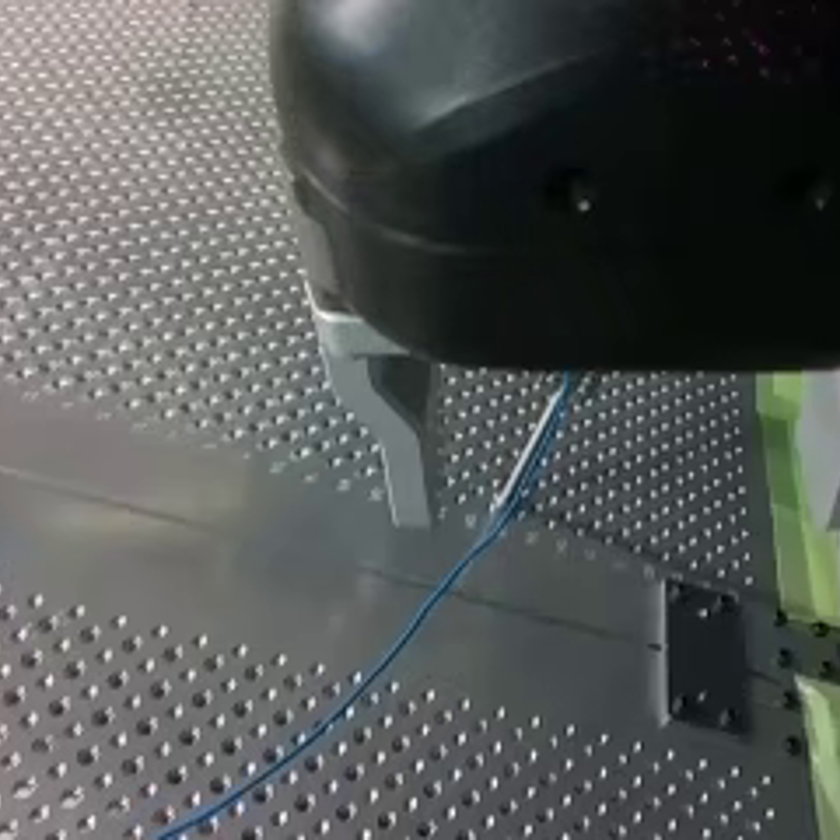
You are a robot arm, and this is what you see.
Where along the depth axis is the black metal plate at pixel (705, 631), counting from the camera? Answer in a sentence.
In this image, the depth of the black metal plate at pixel (705, 631) is roughly 65.6 cm.
